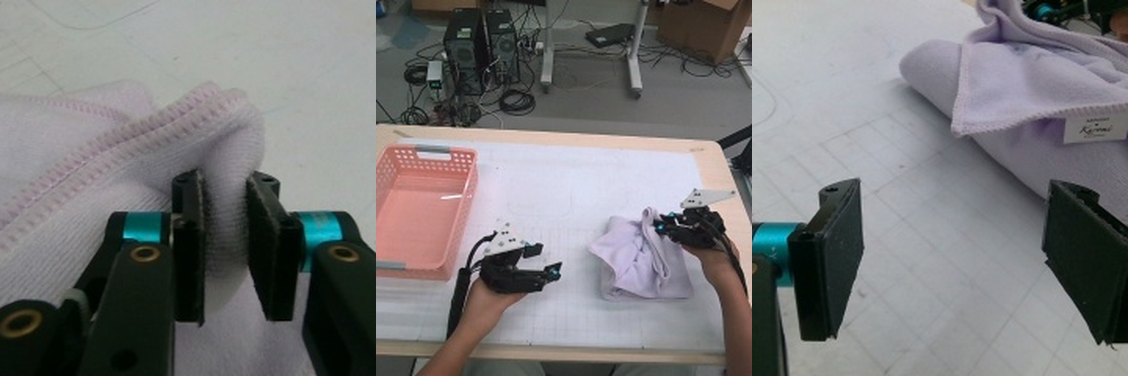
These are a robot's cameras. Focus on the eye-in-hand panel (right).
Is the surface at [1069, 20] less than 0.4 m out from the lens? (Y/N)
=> Y
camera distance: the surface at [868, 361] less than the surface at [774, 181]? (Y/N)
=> Y
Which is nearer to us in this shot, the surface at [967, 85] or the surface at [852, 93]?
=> the surface at [967, 85]
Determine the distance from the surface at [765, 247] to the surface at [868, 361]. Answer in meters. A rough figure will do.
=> 0.08 m
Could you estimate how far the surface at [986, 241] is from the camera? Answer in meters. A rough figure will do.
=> 0.19 m
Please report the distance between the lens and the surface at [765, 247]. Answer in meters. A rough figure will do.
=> 0.08 m
